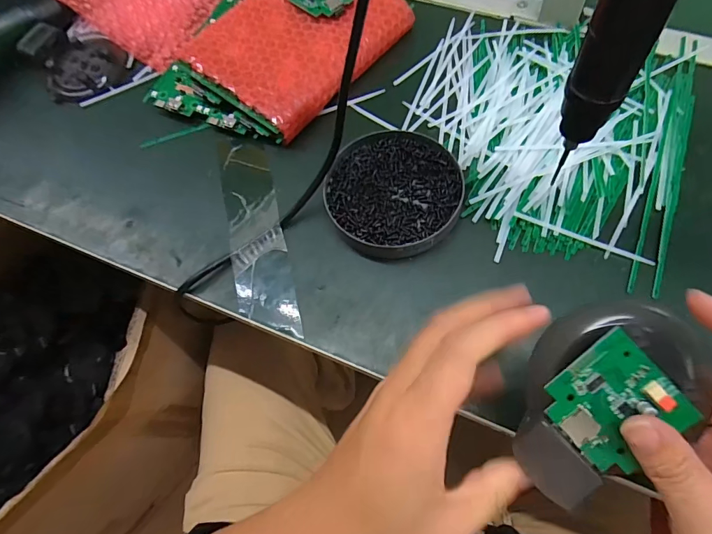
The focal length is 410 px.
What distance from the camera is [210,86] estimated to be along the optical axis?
392 millimetres

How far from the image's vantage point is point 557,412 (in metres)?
0.189

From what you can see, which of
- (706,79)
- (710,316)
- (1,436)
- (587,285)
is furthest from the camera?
(1,436)

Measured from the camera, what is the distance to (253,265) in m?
0.341

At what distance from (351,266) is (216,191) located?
0.146 m

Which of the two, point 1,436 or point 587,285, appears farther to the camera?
point 1,436

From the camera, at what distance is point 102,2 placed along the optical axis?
0.469 m

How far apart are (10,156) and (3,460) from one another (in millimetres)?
601

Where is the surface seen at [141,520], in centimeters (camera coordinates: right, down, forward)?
(-30.4, 36.4, 62.5)

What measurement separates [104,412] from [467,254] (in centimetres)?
36.6

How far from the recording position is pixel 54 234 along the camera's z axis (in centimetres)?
37.7

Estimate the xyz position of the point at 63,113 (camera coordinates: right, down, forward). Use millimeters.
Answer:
(-290, -154, 445)

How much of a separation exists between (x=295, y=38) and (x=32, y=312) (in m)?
0.763

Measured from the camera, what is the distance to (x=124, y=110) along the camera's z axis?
0.437 m

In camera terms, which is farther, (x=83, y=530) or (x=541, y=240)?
(x=83, y=530)

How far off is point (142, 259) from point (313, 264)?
0.143 metres

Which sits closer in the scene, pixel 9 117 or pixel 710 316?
pixel 710 316

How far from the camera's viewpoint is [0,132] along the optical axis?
0.442 metres

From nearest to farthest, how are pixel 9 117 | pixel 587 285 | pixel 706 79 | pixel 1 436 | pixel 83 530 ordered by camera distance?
pixel 587 285 → pixel 706 79 → pixel 9 117 → pixel 83 530 → pixel 1 436

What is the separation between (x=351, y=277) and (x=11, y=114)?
1.287ft

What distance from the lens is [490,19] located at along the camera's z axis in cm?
43.2

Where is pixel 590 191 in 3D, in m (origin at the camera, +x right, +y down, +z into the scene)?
(0.197, -0.064, 0.325)

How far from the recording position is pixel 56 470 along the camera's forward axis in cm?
41.3
